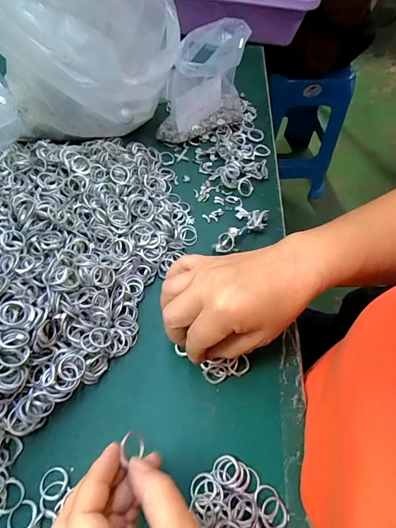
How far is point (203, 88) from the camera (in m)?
0.39
